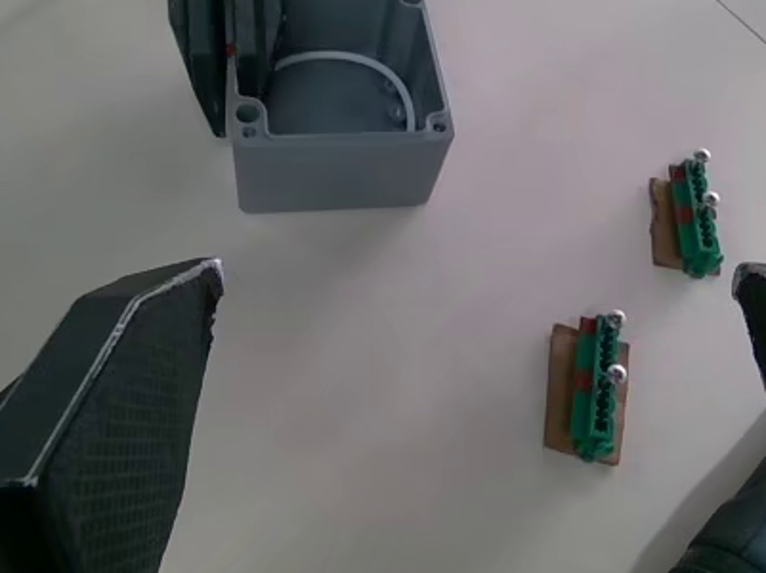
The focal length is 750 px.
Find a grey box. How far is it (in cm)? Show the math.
Position in the image: (327, 144)
Opposite edges: (227, 96), (442, 85)
Apparent span = sqrt((442 - 227)^2 + (96 - 85)^2) = 215 px
Physical span ≈ 7.1 cm
Distance = focal length * physical span / apparent span = 750 * 7.1 / 215 = 24.8 cm
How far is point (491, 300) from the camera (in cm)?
26.3
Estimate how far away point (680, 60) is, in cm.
34.1
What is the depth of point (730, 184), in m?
0.309
